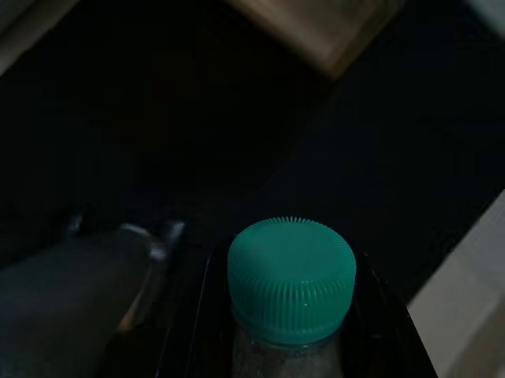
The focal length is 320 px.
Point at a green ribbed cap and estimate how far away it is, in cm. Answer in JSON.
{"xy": [292, 267], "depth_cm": 6.6}
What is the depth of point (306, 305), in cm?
6.2
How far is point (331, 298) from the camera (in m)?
0.06
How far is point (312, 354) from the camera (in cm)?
6.7
